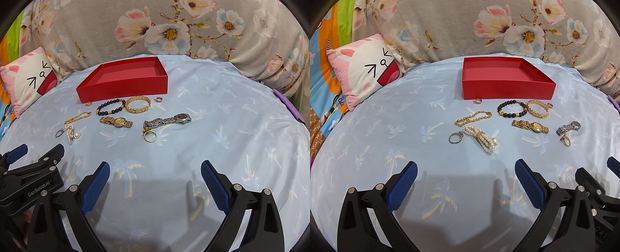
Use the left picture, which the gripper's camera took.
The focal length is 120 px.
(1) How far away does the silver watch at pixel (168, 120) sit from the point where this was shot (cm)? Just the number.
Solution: 21.2
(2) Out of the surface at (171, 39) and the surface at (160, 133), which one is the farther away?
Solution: surface at (171, 39)
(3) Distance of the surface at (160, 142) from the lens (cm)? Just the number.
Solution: 18.1
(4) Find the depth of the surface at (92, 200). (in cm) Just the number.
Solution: 6.8
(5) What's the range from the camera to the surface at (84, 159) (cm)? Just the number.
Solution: 15.6
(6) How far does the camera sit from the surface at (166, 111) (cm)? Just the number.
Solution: 24.0
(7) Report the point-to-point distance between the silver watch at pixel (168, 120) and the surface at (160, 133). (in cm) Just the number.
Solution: 3.1
